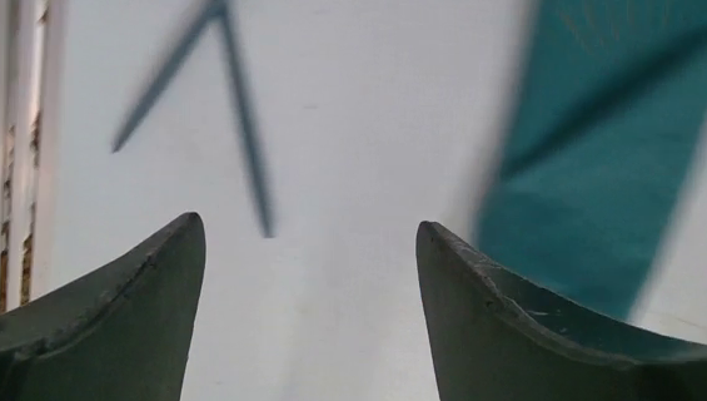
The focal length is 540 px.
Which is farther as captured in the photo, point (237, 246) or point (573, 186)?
point (237, 246)

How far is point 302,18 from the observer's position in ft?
0.871

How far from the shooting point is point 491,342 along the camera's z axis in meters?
0.090

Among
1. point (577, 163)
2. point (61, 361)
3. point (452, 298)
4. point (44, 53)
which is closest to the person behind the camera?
point (61, 361)

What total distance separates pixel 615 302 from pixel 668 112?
0.101 meters

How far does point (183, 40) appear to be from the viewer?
27.6cm

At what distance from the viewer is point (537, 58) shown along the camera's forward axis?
25.7cm

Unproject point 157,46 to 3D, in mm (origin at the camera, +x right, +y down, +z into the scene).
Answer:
(-107, -83, 279)

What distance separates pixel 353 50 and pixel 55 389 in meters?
0.231

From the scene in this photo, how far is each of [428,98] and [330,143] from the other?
2.25 inches

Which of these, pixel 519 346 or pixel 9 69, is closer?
pixel 519 346

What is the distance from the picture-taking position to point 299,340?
1.158 feet

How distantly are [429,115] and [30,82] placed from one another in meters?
0.242

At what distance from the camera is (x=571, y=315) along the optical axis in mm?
86

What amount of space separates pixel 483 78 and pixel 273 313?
193mm

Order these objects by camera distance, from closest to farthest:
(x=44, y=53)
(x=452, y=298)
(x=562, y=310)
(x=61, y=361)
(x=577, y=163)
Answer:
(x=61, y=361), (x=562, y=310), (x=452, y=298), (x=577, y=163), (x=44, y=53)

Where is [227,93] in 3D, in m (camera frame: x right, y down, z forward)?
(-0.069, -0.058, 0.286)

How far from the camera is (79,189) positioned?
322 mm

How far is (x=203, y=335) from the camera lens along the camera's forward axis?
14.20 inches

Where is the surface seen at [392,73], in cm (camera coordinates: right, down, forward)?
(1.9, -6.5, 27.3)

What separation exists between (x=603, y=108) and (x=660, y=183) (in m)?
0.047

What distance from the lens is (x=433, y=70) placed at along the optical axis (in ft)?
0.888

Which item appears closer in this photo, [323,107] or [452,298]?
[452,298]
